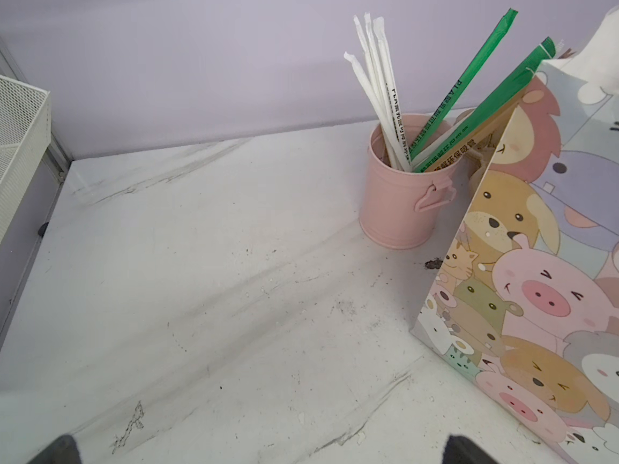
As seen from the camera, a string stretched from the pink mug to the gripper would run in which direction, left or right?
(A) right
(B) left
(B) left
Which side of the pink mug is its far side from the gripper, left or right, as the camera sees it?
(A) right
(B) left
(A) right
